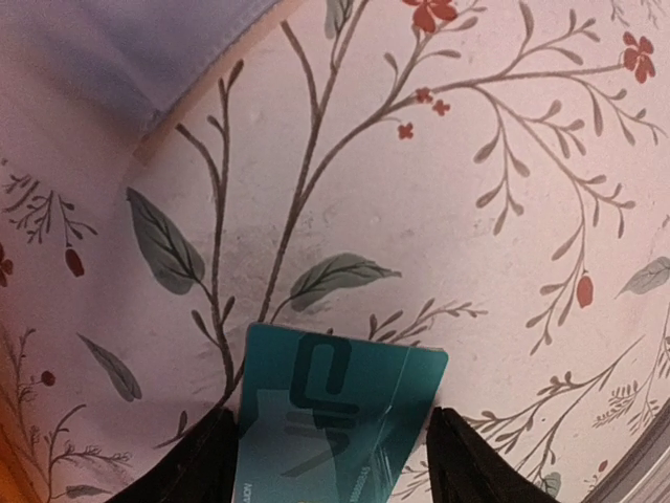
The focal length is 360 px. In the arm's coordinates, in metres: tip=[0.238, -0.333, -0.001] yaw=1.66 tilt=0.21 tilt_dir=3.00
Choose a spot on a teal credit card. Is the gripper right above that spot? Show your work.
Teal credit card: at (336, 408)
Spot straight below the gripper: (332, 423)
Offset right in the picture ≈ 0.002 m
Offset up in the picture ≈ 0.006 m
Picture right, in the arm's axes = (cos(yaw), sin(yaw)) = (cos(1.66), sin(1.66)) = (-0.089, 0.996)
Picture up, in the arm's axes = (-sin(yaw), cos(yaw)) = (-0.996, -0.089)
Move = offset right × picture right + offset up × picture up = 0.002 × (-0.089, 0.996) + 0.006 × (-0.996, -0.089) = (-0.006, 0.001) m
New position = tip + move = (0.238, -0.333) + (-0.006, 0.001) = (0.232, -0.332) m
Distance to move = √((-0.006)² + 0.001²) = 0.006 m
Lined up (within 0.02 m)? 0.006 < 0.02, so yes
